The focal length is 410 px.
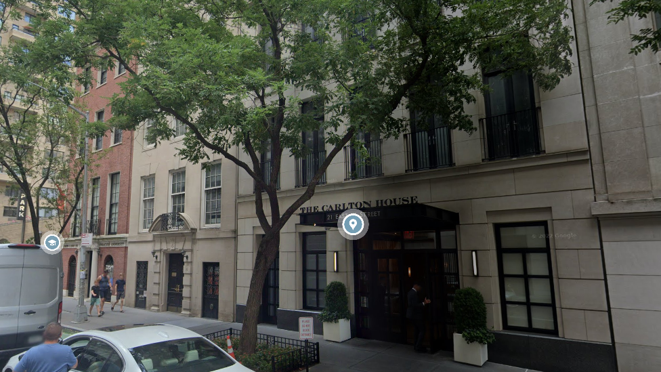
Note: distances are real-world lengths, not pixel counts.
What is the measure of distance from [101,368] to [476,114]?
1002 cm

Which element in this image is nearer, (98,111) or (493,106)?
(493,106)

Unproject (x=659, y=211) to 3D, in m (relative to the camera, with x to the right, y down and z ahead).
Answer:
(6.56, 0.51, 8.21)

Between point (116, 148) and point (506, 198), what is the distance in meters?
22.4

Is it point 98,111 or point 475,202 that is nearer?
point 475,202

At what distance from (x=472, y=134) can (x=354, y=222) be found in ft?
12.9

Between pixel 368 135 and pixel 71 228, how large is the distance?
896 inches

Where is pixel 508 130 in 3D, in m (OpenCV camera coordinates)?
(4.63, -1.45, 10.75)

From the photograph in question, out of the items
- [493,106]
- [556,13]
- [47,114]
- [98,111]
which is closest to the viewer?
[556,13]

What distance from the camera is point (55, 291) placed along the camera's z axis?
1146 centimetres

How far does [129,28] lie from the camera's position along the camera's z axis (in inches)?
389

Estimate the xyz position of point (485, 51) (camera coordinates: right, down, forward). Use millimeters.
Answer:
(3947, -3438, 10523)

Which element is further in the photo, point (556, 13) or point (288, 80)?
point (288, 80)

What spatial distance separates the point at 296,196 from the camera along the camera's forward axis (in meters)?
14.7

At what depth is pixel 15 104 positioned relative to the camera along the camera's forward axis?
1720 inches

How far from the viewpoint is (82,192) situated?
68.0ft

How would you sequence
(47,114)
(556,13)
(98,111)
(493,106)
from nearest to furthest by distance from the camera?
1. (556,13)
2. (493,106)
3. (47,114)
4. (98,111)

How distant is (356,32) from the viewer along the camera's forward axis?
13773 mm

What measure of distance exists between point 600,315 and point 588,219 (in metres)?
2.07

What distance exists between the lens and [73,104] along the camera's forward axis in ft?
70.6

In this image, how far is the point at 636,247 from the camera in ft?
28.1

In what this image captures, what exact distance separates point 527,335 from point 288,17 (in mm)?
10087

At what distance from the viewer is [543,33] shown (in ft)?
31.8
